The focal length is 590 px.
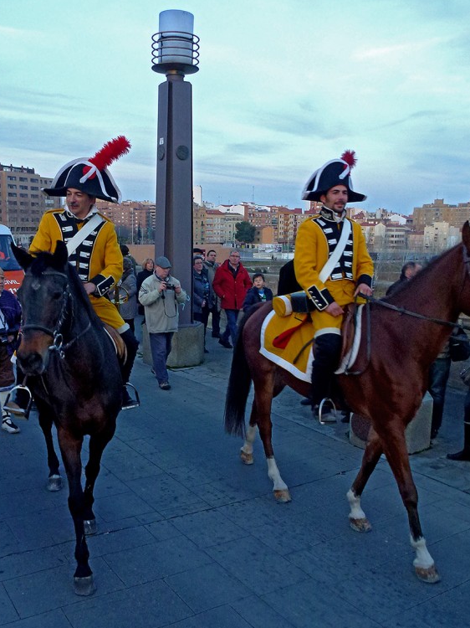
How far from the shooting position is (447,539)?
17.1 feet

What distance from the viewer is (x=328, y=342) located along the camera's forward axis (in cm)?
522

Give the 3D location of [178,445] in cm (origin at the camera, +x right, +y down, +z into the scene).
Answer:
(-71, 164, 735)

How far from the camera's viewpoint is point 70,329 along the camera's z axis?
422cm

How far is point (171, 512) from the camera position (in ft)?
18.1

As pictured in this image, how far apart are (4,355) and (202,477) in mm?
3446

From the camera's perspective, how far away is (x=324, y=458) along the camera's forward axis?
7064 mm

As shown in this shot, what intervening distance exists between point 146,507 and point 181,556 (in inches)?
37.8

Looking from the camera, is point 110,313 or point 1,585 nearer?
point 1,585

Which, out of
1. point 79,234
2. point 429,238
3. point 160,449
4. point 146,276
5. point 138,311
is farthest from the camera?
point 429,238

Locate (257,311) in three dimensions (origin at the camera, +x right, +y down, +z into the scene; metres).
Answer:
(0.24, -0.02, 6.68)

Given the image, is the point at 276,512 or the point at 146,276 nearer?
the point at 276,512

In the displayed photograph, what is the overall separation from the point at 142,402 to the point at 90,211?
184 inches

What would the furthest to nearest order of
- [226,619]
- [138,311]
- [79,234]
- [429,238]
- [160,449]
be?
[429,238]
[138,311]
[160,449]
[79,234]
[226,619]

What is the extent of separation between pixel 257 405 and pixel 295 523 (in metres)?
1.53

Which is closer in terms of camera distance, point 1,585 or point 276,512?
point 1,585

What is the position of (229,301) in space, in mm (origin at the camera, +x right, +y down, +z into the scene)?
(-125, -274, 12669)

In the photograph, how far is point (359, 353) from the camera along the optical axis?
5.13 meters

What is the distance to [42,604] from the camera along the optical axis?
405cm

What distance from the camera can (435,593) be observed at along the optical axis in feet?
14.6

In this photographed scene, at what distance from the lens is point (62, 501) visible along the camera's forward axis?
5.67m

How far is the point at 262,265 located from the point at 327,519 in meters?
33.1

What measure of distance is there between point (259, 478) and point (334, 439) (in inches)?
66.7
